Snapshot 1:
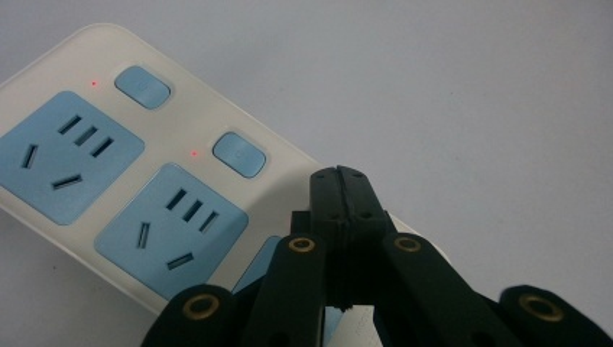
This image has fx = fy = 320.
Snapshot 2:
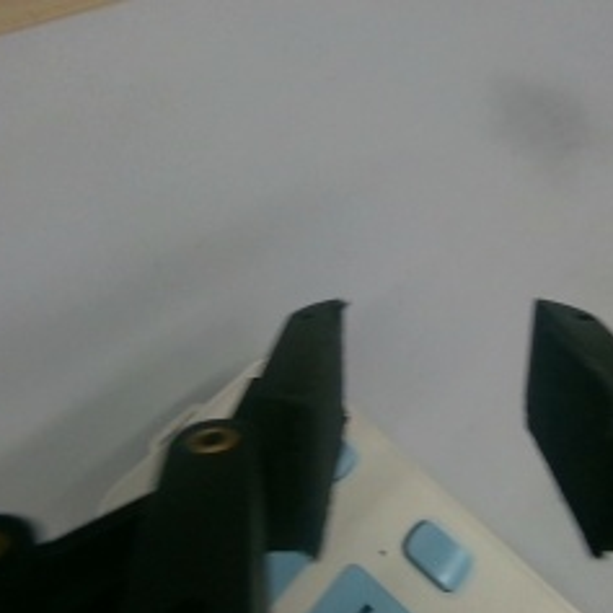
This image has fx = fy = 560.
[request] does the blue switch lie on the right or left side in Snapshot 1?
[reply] left
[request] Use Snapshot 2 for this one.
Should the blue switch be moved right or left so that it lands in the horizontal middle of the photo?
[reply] left
